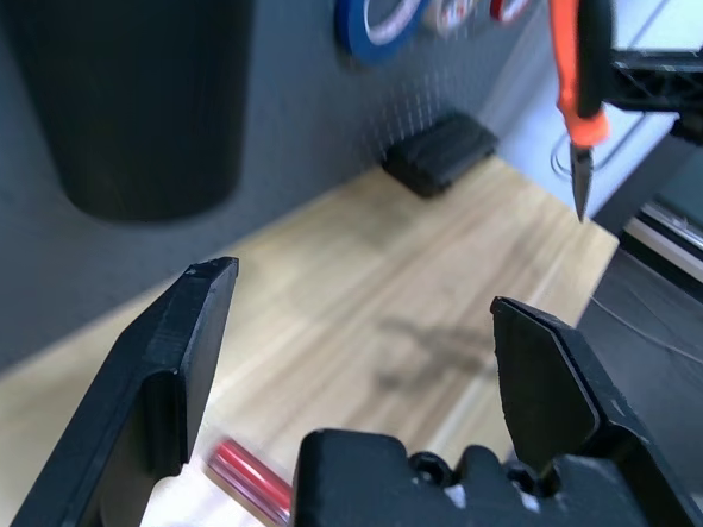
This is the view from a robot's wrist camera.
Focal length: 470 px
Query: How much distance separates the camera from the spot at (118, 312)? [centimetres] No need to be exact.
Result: 35
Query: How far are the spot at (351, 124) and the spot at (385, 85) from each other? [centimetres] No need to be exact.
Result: 5
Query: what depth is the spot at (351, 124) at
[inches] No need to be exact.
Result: 18
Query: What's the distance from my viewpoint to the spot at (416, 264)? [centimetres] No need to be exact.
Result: 49
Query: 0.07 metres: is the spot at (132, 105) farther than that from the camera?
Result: yes
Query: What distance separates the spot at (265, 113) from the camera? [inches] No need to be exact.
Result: 14
